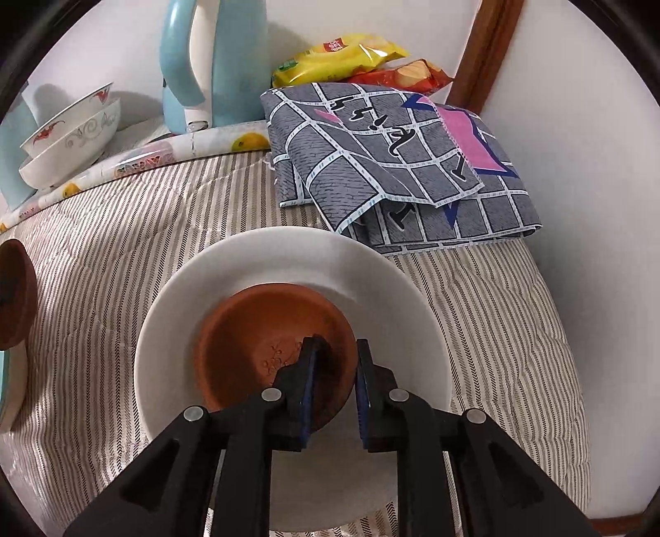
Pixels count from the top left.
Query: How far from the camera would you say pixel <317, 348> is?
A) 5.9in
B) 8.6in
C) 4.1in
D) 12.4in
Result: C
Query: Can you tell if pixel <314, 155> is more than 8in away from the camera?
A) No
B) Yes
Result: A
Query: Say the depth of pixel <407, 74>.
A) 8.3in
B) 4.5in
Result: A
